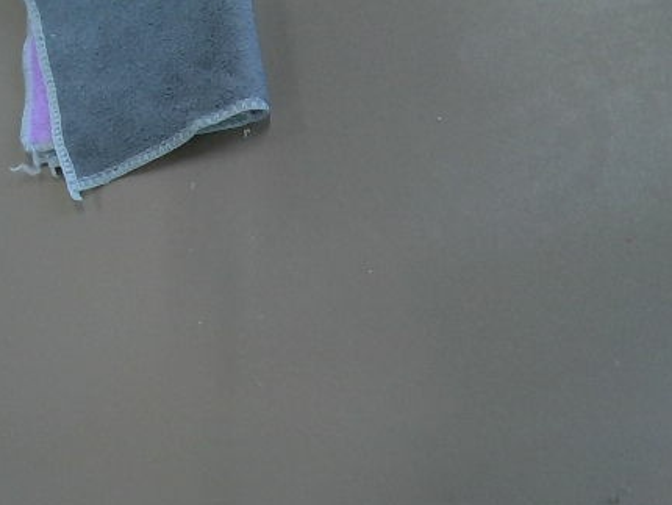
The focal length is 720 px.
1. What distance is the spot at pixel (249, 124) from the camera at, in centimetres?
33.9 cm from the camera.
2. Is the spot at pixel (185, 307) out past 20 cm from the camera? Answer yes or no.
yes
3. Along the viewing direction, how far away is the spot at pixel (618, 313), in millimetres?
About 283 mm from the camera.
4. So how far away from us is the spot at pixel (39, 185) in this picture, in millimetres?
360 mm or so.
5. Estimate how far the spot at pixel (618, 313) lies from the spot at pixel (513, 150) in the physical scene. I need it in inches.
About 3.1 in apart.
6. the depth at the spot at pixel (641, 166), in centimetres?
It's about 29.4 cm away.
